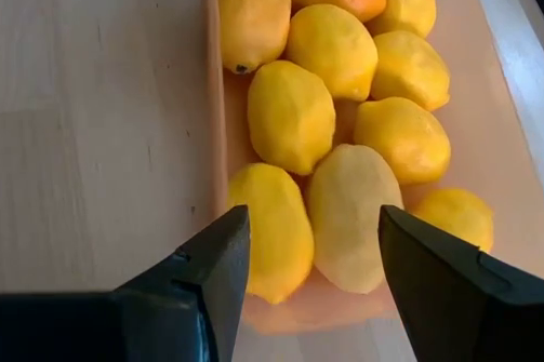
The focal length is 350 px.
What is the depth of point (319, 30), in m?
0.213
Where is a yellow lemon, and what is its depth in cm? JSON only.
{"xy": [330, 47], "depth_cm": 21.1}
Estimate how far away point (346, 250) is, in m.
0.176
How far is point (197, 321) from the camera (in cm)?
6.2
